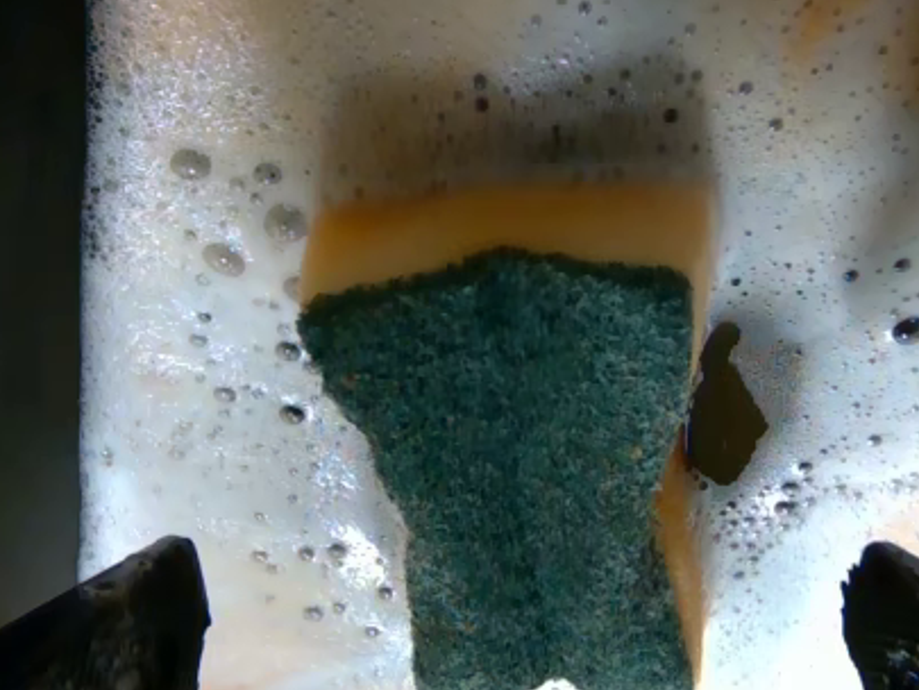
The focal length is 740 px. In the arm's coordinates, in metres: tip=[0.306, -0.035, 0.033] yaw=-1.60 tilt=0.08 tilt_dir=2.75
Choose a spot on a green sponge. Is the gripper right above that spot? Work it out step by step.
Green sponge: at (509, 466)
Spot straight below the gripper: (519, 528)
Error right in the image: about -0.001 m
Error up in the image: about 0.011 m
Image right, in the arm's axes = (cos(yaw), sin(yaw)) = (cos(-1.60), sin(-1.60)) = (-0.029, -1.000)
Image up, in the arm's axes = (-sin(yaw), cos(yaw)) = (1.000, -0.029)
Move = error right * image right + error up * image up = -0.001 * (-0.029, -1.000) + 0.011 * (1.000, -0.029) = (0.011, 0.001) m
Goal = tip + move = (0.306, -0.035) + (0.011, 0.001) = (0.317, -0.034) m
Distance to move = sqrt(0.011^2 + 0.001^2) = 0.011 m
Lined up (within 0.02 m)? 0.011 < 0.02, so yes
